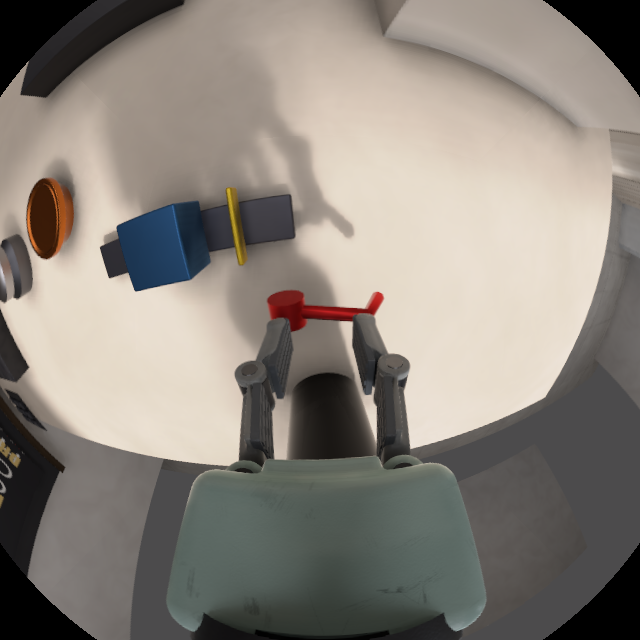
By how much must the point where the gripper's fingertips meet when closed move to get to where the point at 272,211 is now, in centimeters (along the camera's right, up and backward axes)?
(-3.7, 9.7, -2.7)

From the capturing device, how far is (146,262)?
0.130 meters

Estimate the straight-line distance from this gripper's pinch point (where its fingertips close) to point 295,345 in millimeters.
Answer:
108

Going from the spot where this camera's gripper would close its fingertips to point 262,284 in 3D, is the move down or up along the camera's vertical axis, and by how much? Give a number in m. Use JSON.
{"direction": "up", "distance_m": 0.047}

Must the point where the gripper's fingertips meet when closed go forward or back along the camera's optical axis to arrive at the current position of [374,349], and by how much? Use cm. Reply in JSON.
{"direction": "back", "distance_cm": 2.6}

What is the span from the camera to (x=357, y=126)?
0.140m

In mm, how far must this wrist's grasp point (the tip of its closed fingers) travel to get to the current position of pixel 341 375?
136

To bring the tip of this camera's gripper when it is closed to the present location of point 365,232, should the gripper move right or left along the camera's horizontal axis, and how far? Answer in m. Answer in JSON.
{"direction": "right", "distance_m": 0.037}

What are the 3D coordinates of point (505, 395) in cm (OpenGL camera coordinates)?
(36.1, -14.7, -34.2)

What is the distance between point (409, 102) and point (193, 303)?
0.272 m

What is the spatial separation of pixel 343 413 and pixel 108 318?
293mm

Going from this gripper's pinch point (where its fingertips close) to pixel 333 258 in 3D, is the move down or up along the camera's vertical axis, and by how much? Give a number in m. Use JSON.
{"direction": "up", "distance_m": 0.068}

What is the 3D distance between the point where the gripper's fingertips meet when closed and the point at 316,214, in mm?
109

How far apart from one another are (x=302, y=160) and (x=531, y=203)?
0.850 feet

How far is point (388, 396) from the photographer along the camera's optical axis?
8.4 cm

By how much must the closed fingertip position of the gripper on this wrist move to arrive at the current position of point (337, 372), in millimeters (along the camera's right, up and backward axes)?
(19, -45, -127)

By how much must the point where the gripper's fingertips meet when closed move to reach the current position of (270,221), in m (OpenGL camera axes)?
(-0.039, 0.090, -0.030)

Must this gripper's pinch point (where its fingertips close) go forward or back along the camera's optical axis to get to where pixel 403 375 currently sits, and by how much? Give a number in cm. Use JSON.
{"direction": "back", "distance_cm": 4.2}

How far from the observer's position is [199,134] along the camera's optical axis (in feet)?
0.430

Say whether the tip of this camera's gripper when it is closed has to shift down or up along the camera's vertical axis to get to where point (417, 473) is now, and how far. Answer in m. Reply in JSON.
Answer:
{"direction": "down", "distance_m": 0.022}
